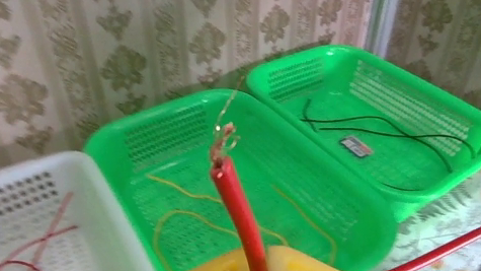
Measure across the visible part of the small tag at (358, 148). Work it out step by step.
Physical span ≈ 5.0 cm
Opposite edges: (345, 138), (367, 155)
Span in the image = sqrt((367 - 345)^2 + (155 - 138)^2) = 28 px
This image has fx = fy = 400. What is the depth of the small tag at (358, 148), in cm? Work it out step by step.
Depth = focal length * physical span / span in the image = 400 * 5.0 / 28 = 71.4 cm
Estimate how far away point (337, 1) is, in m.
0.782
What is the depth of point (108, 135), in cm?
54.7
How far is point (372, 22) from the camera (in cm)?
87.0
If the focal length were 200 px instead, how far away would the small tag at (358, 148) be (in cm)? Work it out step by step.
Depth = focal length * physical span / span in the image = 200 * 5.0 / 28 = 35.7 cm
